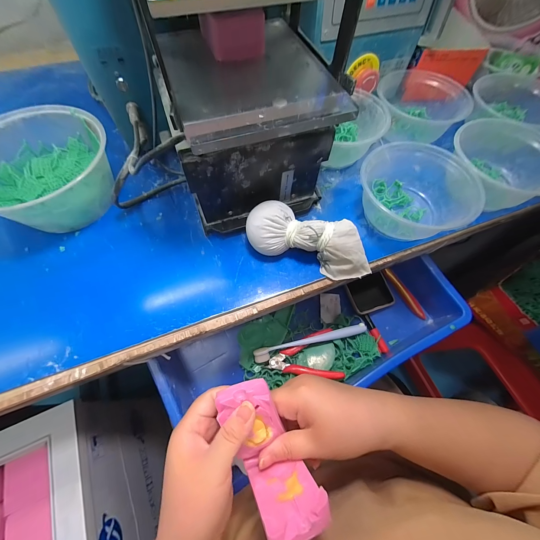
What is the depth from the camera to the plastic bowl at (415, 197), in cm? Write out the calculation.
Edge pixels: (362, 192), (485, 192)
Physical size across the view ~ 15.7 cm
Size in the image = 485 - 362 = 123 px
Focal length ~ 240 px
Depth = focal length * physical size / size in the image = 240 * 15.7 / 123 = 30.6 cm
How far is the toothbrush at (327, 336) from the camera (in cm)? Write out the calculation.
Edge pixels: (254, 358), (364, 325)
Physical size across the view ~ 18.4 cm
Size in the image = sqrt((364 - 254)**2 + (358 - 325)**2) = 115 px
Depth = focal length * physical size / size in the image = 240 * 18.4 / 115 = 38.4 cm
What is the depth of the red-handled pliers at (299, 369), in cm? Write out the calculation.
Edge pixels: (268, 361), (344, 377)
Physical size across the view ~ 12.2 cm
Size in the image = sqrt((344 - 268)**2 + (377 - 361)**2) = 78 px
Depth = focal length * physical size / size in the image = 240 * 12.2 / 78 = 37.5 cm
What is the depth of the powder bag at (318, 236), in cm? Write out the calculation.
Edge pixels: (245, 224), (367, 258)
Physical size across the view ~ 14.8 cm
Size in the image = sqrt((367 - 245)**2 + (258 - 224)**2) = 127 px
Depth = focal length * physical size / size in the image = 240 * 14.8 / 127 = 28.0 cm
